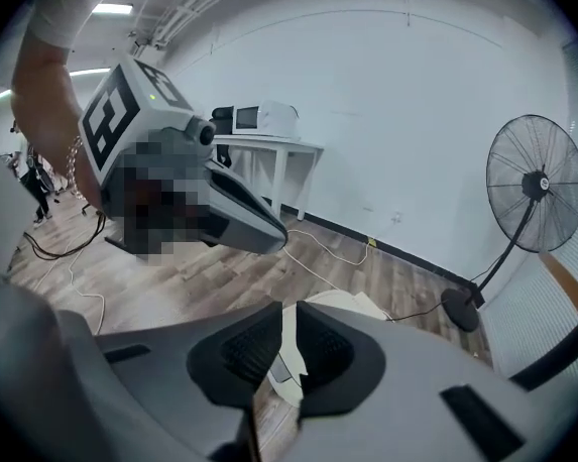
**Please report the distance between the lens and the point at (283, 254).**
~114.9 centimeters

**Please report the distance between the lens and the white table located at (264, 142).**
~91.8 centimeters

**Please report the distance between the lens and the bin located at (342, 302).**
~40.1 centimeters

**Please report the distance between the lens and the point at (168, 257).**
~92.7 centimeters

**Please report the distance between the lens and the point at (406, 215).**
~112.5 centimeters

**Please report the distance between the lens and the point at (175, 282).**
~77.6 centimeters

